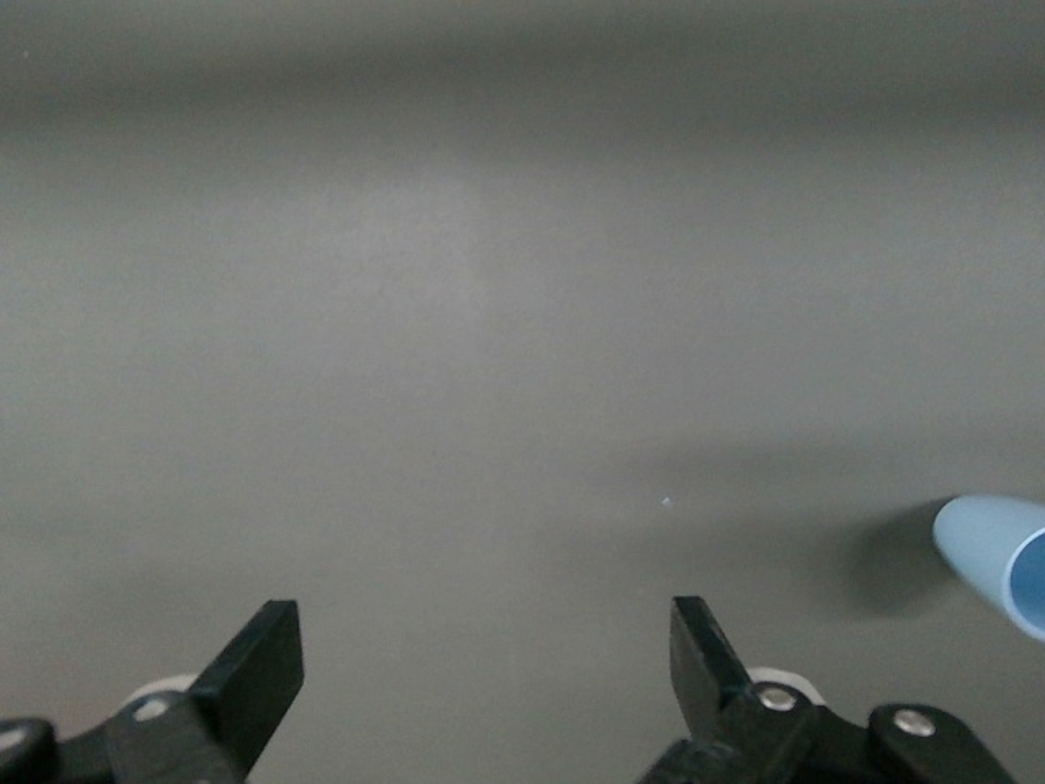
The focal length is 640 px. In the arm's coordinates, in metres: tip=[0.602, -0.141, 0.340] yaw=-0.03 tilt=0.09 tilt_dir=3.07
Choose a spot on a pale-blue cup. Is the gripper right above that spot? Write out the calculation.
Pale-blue cup: at (988, 538)
Going straight down, the gripper lands at: (553, 440)
Offset right in the picture ~ 0.292 m
Offset up in the picture ~ -0.059 m
Picture right, in the arm's axes = (cos(yaw), sin(yaw)) = (cos(-0.03), sin(-0.03)) = (1.000, -0.030)
Picture up, in the arm's axes = (-sin(yaw), cos(yaw)) = (0.030, 1.000)
Move = offset right * picture right + offset up * picture up = 0.292 * (1.000, -0.030) + (-0.059) * (0.030, 1.000) = (0.290, -0.068) m
Target = tip + move = (0.602, -0.141) + (0.290, -0.068) = (0.892, -0.209) m
Length of the move = sqrt(0.290**2 + (-0.068)**2) = 0.298 m
Lined up (within 0.02 m)? 0.298 >= 0.02, so no
